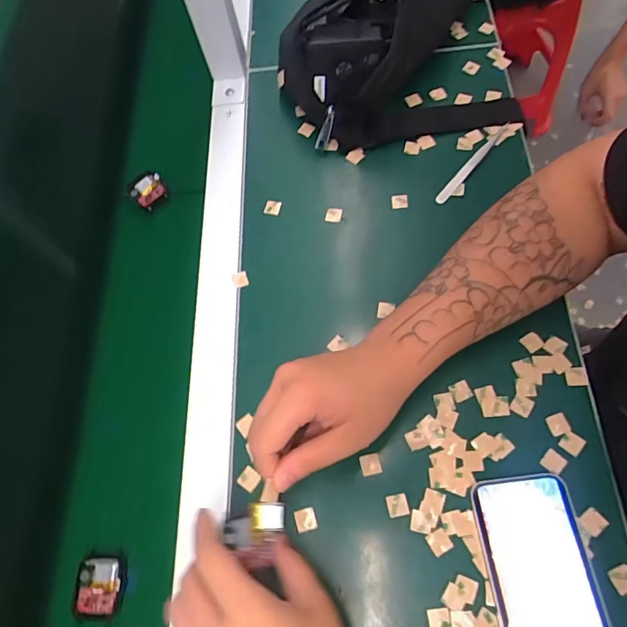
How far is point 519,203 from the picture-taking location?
0.378m

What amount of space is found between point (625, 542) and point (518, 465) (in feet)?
0.288

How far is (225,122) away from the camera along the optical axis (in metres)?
0.554

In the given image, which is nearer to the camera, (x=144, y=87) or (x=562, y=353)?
(x=562, y=353)

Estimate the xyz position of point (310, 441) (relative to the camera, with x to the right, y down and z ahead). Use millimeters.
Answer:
(-2, 85, 314)

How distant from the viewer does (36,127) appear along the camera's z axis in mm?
844

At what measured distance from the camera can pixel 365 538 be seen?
363 millimetres

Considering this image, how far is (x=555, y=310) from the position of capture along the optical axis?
0.418 metres

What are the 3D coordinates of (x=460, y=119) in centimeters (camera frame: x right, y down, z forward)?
(16.1, -21.3, 51.8)

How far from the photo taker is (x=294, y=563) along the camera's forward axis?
0.328 m

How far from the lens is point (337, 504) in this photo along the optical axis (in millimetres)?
373

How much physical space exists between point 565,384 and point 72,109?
936mm

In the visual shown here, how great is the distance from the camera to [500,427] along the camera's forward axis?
38.6cm

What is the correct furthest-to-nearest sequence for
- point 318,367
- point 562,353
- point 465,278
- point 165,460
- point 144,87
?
point 144,87 → point 165,460 → point 562,353 → point 465,278 → point 318,367

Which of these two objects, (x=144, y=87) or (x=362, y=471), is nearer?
(x=362, y=471)

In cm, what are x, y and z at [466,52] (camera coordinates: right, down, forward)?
(18.3, -31.2, 56.3)

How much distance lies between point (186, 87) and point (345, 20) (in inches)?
9.78

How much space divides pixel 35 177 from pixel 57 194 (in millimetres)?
43

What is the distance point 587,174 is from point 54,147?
0.876 m

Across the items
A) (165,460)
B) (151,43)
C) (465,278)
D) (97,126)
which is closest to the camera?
(465,278)

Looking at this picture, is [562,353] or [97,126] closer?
[562,353]

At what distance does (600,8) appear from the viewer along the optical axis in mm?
1454

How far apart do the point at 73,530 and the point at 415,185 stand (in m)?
0.486
